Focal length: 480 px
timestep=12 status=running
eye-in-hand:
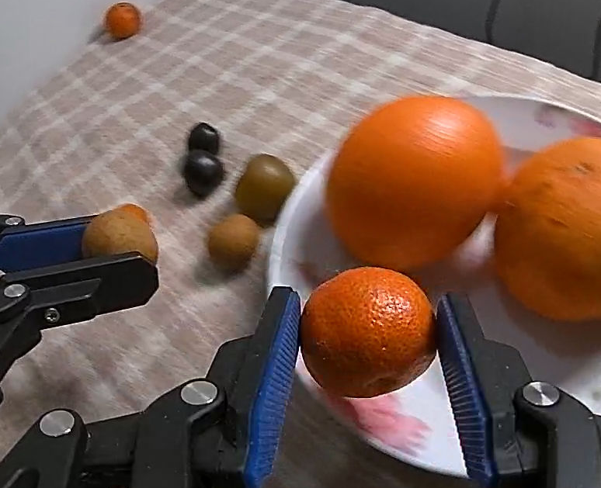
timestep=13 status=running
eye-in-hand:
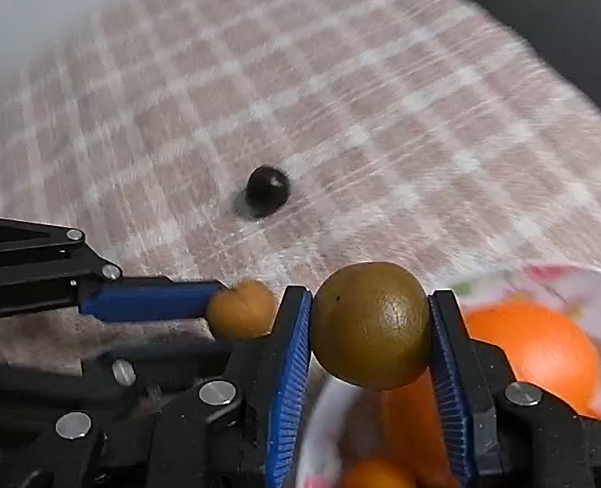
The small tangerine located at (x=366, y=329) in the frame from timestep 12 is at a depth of 0.113 metres.
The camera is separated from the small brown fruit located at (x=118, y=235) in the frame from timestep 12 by 0.154 metres.
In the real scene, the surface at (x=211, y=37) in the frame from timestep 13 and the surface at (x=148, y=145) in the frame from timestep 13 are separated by 0.099 metres, point to point.
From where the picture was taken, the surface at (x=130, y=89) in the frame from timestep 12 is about 0.363 metres away.
